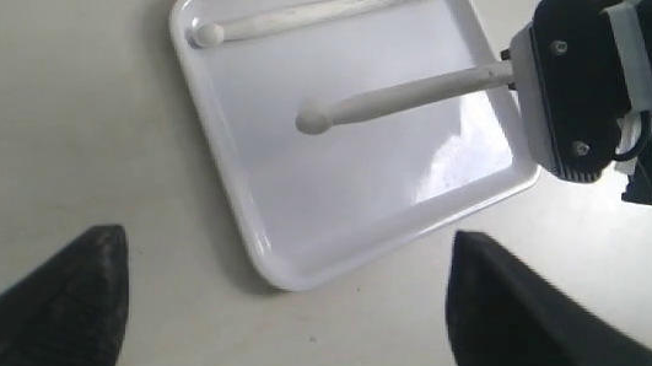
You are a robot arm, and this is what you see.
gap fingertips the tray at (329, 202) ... 26.5 cm.
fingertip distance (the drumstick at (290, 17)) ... 30.3 cm.
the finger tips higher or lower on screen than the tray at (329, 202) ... Lower.
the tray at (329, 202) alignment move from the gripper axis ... Right by 2.3 cm, then down by 11.7 cm.
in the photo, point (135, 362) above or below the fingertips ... Below.
